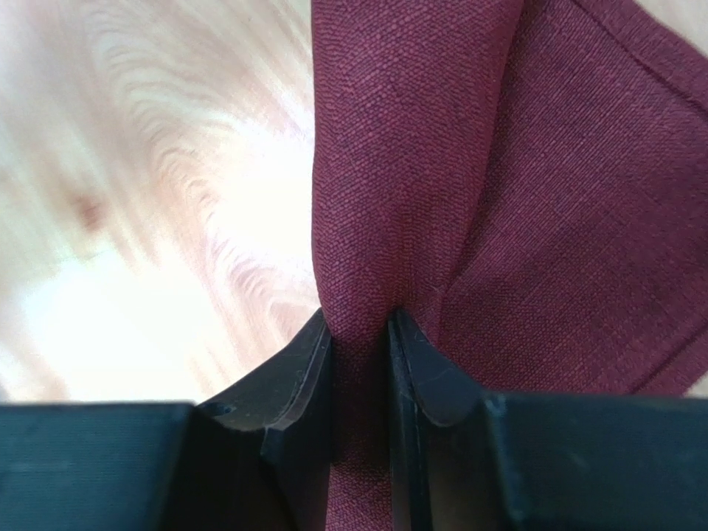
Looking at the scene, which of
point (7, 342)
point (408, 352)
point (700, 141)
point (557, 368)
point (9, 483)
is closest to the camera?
point (9, 483)

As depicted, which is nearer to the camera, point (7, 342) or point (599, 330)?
point (599, 330)

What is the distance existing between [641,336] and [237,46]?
0.161m

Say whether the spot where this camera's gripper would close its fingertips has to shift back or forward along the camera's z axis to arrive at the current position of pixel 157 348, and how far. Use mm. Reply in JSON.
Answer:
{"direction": "forward", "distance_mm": 54}

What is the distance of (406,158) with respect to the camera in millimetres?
119

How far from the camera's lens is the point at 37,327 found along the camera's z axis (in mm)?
226

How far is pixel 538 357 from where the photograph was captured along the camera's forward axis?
151 mm

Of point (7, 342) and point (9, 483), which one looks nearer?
point (9, 483)

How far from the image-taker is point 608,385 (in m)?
0.145

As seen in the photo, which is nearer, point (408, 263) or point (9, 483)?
point (9, 483)

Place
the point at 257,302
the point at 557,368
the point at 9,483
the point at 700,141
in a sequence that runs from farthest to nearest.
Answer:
the point at 257,302 → the point at 557,368 → the point at 700,141 → the point at 9,483

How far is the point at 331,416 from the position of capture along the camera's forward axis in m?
0.120

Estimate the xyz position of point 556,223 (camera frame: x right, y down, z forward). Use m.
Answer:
(0.061, -0.012, 0.141)

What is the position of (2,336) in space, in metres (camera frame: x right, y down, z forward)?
(-0.174, 0.035, 0.235)

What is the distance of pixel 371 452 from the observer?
0.126 meters

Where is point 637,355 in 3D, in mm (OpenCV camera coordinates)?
(85, 27, 140)

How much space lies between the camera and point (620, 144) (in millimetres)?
130

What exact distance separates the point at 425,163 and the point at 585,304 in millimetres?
68

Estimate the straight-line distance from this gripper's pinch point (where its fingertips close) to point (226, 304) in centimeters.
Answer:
6.4

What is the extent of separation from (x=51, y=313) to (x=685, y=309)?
250 mm

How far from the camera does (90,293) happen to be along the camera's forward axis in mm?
210

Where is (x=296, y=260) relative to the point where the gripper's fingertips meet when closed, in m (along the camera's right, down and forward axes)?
(-0.022, -0.018, 0.024)

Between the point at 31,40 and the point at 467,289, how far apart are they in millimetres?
201

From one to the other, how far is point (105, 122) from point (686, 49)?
0.198 metres

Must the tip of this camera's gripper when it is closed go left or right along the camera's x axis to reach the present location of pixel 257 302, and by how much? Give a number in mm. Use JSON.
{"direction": "left", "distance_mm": 38}

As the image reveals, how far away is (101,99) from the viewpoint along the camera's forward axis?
0.188 m

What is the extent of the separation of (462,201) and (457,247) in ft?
0.047
